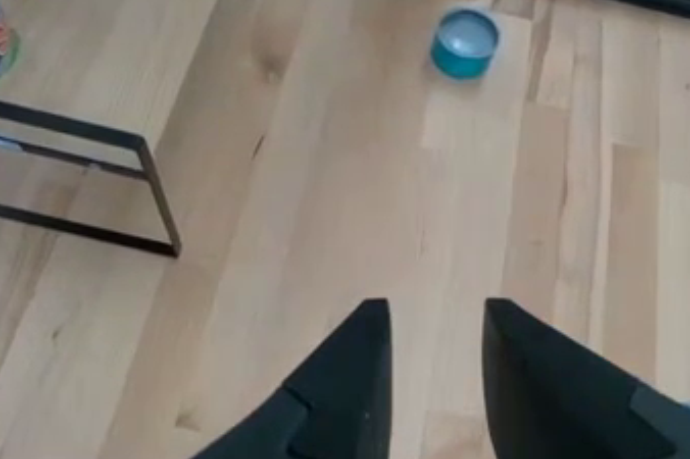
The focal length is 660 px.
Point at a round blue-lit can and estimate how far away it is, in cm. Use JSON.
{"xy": [468, 35], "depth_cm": 66.5}
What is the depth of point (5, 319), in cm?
51.9
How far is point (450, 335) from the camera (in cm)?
55.7
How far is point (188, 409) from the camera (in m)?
0.508
